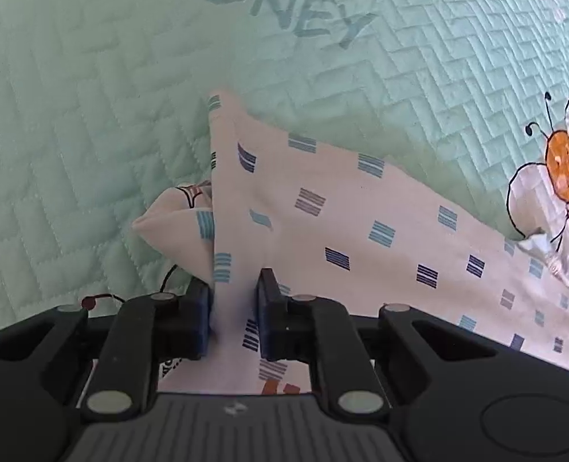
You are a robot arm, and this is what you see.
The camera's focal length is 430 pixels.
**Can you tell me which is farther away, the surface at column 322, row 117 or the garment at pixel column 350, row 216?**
The surface at column 322, row 117

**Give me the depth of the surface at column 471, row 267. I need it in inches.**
8.4 inches

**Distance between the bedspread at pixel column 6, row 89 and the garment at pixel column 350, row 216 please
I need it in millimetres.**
175 millimetres

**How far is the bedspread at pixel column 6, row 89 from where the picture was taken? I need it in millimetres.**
167 millimetres

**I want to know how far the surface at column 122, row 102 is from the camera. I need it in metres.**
0.188 metres

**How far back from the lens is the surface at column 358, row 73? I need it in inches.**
9.4 inches

